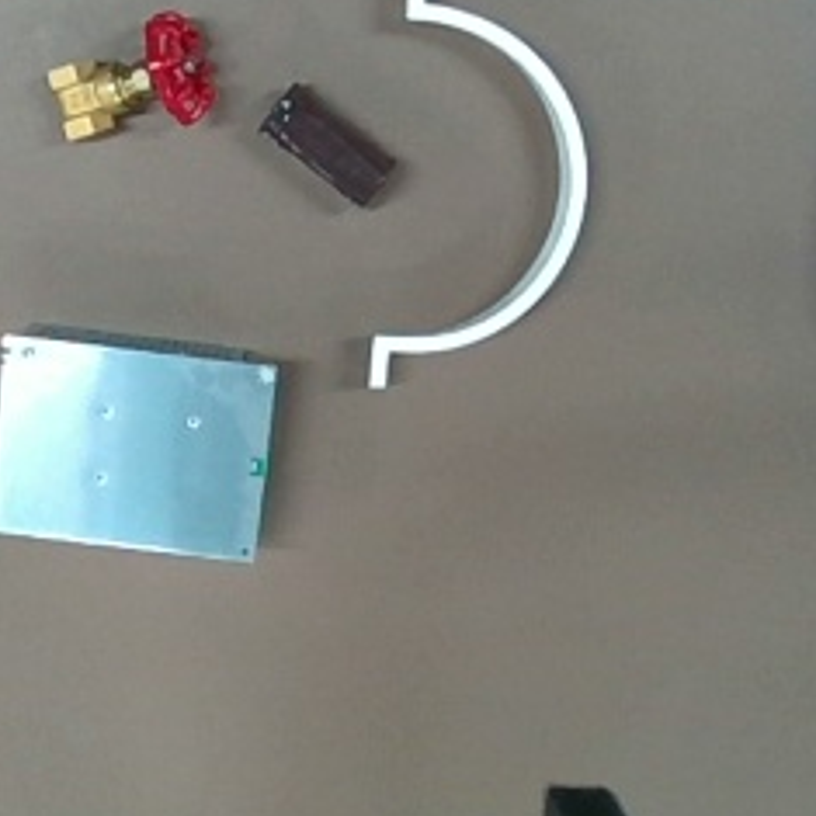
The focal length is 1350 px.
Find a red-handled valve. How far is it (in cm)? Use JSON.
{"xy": [175, 60], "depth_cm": 60.1}
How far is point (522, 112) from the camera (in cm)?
63.8
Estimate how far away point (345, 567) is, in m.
0.688
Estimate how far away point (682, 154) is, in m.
0.638
